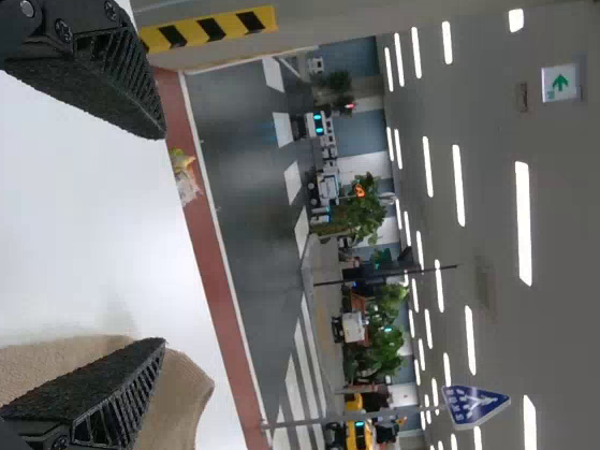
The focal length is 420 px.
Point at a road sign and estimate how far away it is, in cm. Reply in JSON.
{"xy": [472, 405], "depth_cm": 326.8}
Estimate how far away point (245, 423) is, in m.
3.144
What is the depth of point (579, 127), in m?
2.971
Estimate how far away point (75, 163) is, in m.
0.369
